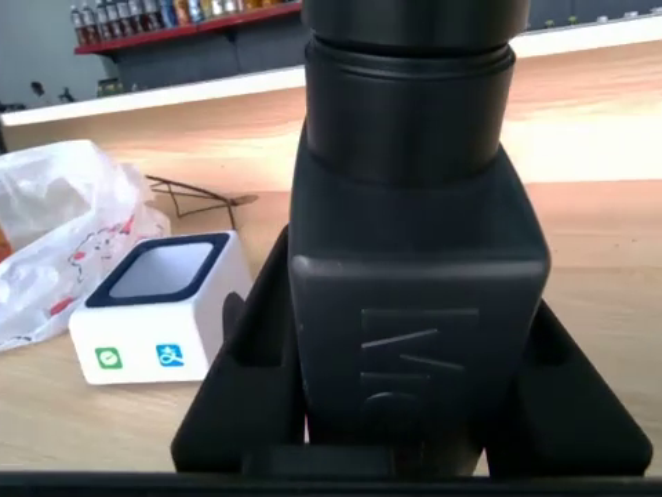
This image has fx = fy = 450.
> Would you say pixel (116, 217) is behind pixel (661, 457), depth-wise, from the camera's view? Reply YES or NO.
YES
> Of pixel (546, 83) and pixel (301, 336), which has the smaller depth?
pixel (301, 336)
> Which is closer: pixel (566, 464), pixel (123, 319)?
pixel (566, 464)
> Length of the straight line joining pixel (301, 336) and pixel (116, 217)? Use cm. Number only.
44.8
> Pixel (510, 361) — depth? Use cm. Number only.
6.9
